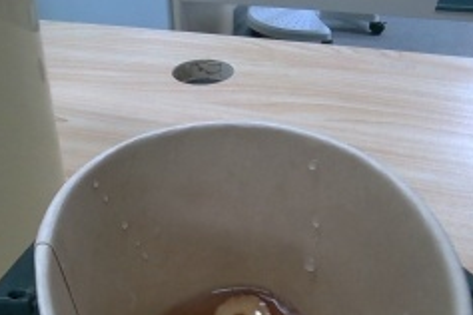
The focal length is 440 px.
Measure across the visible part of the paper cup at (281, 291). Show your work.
Physical span ≈ 6.9 cm
Opposite edges: (38, 291), (468, 291)
Span in the image = 468 - 38 = 430 px
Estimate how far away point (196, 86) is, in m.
0.331
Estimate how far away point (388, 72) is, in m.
0.334
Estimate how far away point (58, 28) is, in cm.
45.1
